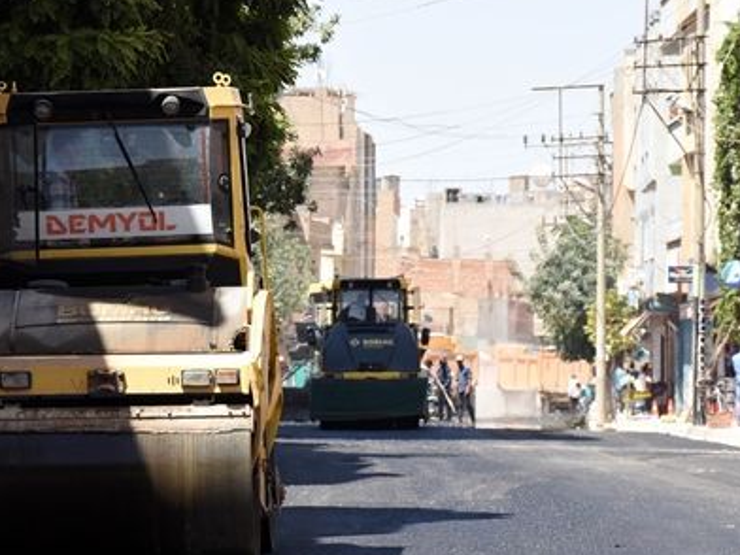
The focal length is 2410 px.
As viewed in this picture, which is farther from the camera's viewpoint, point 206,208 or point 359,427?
point 359,427

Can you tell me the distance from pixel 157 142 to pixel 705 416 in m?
43.7

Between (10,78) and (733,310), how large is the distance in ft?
148

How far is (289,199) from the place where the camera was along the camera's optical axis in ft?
141

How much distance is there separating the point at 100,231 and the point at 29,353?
1.44m

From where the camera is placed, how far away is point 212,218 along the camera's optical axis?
1525 cm

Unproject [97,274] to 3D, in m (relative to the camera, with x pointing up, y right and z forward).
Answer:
(0.02, -1.73, 15.32)

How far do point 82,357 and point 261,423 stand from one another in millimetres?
1176

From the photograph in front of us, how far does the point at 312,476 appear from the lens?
2520 centimetres

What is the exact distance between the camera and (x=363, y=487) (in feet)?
75.7

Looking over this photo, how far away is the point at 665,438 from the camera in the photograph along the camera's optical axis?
141 feet

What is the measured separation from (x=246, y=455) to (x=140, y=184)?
2.47m

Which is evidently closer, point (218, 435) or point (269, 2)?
point (218, 435)

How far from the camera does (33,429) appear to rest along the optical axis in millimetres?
13669

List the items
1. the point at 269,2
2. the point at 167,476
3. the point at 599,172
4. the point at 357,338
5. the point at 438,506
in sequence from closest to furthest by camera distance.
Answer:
the point at 167,476 < the point at 438,506 < the point at 269,2 < the point at 357,338 < the point at 599,172

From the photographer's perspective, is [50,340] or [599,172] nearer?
[50,340]

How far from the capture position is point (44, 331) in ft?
46.7

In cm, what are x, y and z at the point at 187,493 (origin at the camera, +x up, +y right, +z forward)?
(-123, -104, 1371)

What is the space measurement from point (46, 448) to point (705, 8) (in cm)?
6022

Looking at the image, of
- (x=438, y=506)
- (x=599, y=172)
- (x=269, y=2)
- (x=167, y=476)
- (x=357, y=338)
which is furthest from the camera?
(x=599, y=172)

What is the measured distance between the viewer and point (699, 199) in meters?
62.8

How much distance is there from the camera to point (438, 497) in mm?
21461

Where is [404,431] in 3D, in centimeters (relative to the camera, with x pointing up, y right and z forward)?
(-281, 64, 4401)
